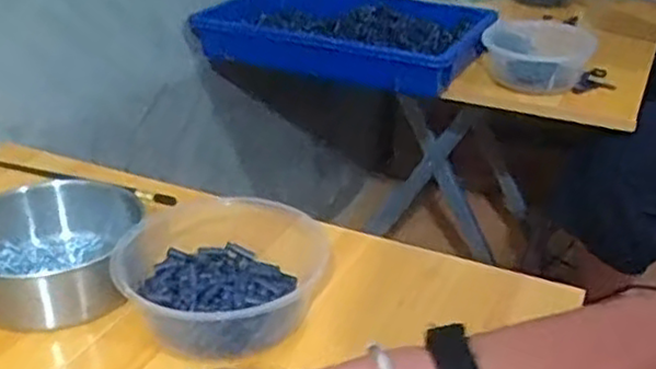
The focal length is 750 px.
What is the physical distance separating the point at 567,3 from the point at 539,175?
1.218 feet

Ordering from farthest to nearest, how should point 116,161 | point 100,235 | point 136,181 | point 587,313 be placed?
point 116,161, point 136,181, point 100,235, point 587,313

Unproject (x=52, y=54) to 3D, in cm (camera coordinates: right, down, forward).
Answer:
(-27.9, -13.2, 78.3)

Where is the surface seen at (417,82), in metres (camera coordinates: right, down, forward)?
(0.102, -0.115, 0.845)

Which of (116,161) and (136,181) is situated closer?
(136,181)

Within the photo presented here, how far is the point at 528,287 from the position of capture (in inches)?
21.87

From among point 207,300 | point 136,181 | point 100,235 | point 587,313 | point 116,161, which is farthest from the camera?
point 116,161

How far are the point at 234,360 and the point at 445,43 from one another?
0.539 meters

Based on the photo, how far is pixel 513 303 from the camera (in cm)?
53.9

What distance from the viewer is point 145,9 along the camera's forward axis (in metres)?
0.879

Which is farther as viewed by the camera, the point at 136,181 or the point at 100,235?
the point at 136,181

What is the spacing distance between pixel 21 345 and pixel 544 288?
367 millimetres

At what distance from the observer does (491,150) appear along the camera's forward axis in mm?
1316

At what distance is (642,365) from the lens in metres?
0.326

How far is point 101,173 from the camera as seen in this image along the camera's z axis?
68.4cm

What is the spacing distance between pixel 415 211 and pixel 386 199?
62mm

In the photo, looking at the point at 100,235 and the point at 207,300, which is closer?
the point at 207,300

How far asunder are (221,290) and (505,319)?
20.1 centimetres

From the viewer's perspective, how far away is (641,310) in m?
0.353

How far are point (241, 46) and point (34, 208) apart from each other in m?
0.395

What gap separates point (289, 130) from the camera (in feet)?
3.906

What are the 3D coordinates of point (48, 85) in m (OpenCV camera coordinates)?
(-0.285, -0.101, 0.791)

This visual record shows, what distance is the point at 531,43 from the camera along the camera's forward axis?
931 millimetres
